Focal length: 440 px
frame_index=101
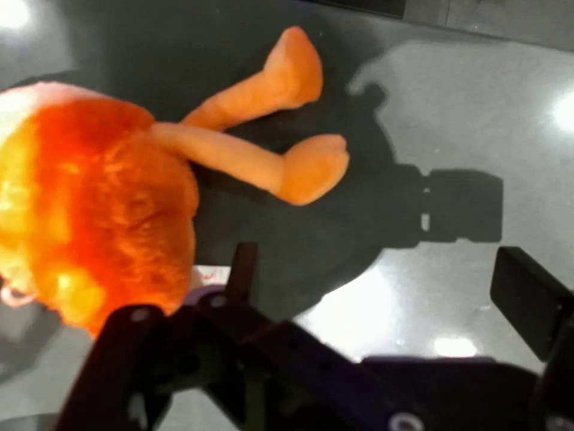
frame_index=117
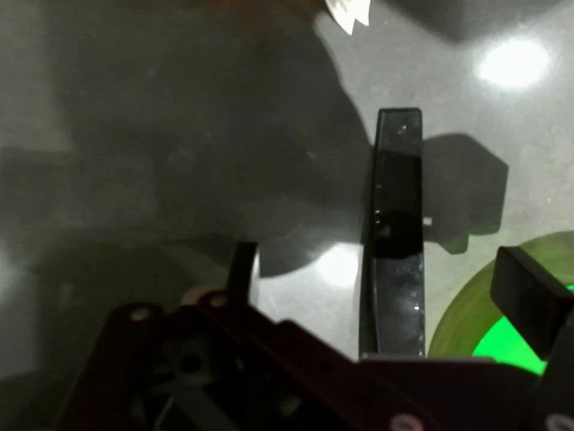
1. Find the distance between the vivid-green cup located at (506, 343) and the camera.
It's roughly 18.0 cm from the lens.
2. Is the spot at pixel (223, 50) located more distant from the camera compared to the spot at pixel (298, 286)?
No.
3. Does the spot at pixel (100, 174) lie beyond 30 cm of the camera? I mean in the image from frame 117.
No.
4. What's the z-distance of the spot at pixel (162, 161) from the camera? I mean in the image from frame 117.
Maybe 15.5 cm.
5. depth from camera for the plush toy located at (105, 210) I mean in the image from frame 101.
The depth is 14.1 cm.
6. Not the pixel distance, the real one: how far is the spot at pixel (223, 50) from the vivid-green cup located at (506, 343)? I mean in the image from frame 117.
Around 15.9 cm, point to point.
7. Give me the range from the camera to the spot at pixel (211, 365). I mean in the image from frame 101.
Roughly 11.5 cm from the viewpoint.
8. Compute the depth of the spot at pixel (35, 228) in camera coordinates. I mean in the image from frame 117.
Roughly 15.5 cm.
